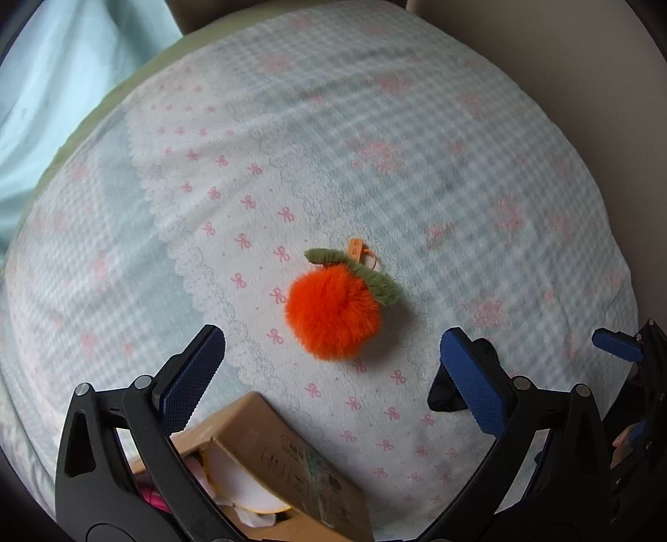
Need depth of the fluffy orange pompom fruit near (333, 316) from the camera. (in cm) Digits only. 16.5
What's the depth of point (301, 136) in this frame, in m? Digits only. 0.250
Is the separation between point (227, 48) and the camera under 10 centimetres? no
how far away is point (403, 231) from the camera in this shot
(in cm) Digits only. 23.3
